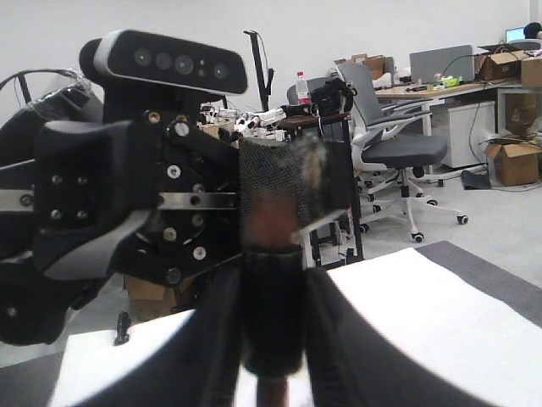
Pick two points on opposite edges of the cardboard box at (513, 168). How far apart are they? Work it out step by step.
Physical span: about 30.0 cm
Endpoints: (513, 144), (513, 185)
Span in the image = 185 - 144 = 41 px
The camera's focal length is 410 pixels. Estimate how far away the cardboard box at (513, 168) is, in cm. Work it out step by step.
Depth = focal length * physical span / span in the image = 410 * 30.0 / 41 = 300.0 cm
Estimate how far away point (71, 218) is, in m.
0.147
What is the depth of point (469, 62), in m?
3.441
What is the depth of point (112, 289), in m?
2.582
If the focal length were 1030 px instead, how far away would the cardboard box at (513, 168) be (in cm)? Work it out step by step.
Depth = focal length * physical span / span in the image = 1030 * 30.0 / 41 = 753.7 cm
